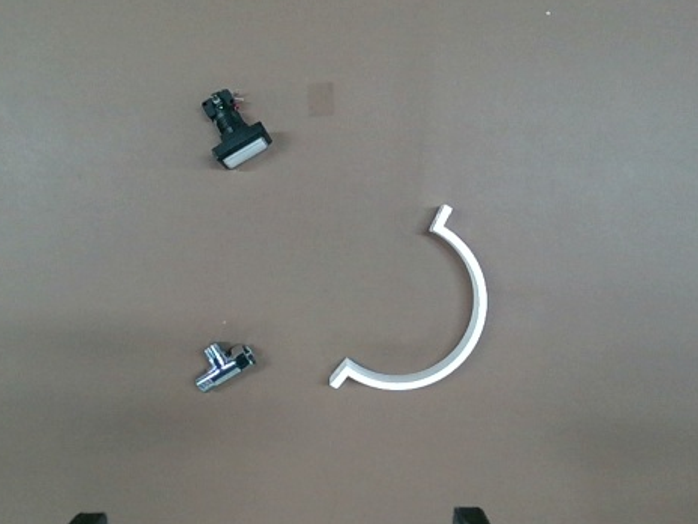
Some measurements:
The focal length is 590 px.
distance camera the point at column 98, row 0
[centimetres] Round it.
54 centimetres
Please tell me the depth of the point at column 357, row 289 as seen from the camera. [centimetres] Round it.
55 centimetres
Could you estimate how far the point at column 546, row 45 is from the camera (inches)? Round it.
22 inches
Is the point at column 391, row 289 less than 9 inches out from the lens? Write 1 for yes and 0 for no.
0
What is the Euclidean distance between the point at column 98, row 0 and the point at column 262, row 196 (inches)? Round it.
9 inches
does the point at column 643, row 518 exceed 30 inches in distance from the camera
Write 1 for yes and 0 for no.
0
